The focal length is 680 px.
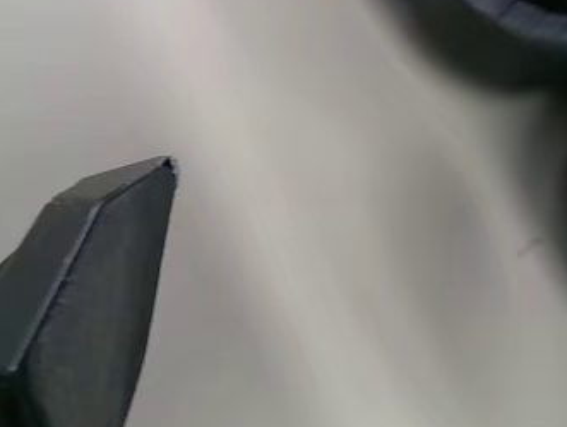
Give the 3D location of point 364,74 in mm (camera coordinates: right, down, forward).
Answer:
(17, -30, 143)

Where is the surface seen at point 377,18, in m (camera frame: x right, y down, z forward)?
(0.021, -0.045, 0.151)

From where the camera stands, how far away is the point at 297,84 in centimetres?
13.8

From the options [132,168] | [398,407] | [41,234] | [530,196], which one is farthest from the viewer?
[530,196]

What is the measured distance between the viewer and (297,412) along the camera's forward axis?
0.12m

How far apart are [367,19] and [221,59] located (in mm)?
36

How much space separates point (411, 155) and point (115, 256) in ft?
0.25

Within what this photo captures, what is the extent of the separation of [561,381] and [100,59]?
0.356ft

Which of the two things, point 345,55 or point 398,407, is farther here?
point 345,55

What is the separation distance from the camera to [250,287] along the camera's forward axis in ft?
0.40

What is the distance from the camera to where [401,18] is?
0.499ft

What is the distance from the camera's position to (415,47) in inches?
5.89

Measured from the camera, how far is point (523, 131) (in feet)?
0.49

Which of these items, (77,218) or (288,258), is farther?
(288,258)

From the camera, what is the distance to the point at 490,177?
0.14m

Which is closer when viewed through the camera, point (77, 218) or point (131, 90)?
point (77, 218)

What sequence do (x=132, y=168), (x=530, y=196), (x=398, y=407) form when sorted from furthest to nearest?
(x=530, y=196) → (x=398, y=407) → (x=132, y=168)

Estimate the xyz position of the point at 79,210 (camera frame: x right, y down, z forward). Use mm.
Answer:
(-22, -1, 77)

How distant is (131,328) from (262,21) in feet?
0.27

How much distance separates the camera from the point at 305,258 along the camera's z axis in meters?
0.13

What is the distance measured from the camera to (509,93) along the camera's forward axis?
0.15m

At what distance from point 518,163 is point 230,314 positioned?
0.07 meters

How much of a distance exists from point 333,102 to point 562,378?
7.1cm
